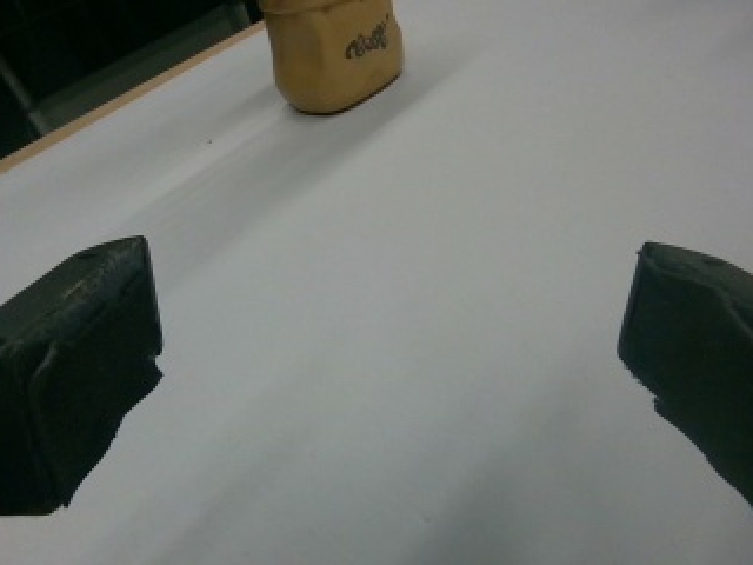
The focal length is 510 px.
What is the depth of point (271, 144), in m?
0.308
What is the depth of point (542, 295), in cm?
17.6
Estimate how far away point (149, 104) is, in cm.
41.1
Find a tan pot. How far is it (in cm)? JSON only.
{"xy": [337, 45], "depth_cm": 28.7}
